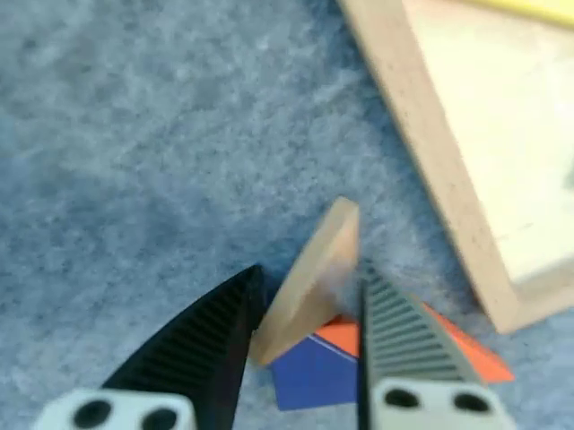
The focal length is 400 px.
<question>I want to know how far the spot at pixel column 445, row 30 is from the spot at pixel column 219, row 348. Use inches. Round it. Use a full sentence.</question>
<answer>The vector from the spot at pixel column 445, row 30 to the spot at pixel column 219, row 348 has a length of 3 inches.</answer>
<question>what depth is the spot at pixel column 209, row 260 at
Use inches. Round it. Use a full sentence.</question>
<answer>The z-distance from the camera to the spot at pixel column 209, row 260 is 5 inches.</answer>
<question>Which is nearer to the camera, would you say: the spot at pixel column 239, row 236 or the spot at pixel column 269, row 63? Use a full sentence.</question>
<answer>Measured from the camera, the closer of the spot at pixel column 239, row 236 and the spot at pixel column 269, row 63 is the spot at pixel column 269, row 63.</answer>
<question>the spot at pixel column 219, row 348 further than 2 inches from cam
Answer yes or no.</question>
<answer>yes</answer>
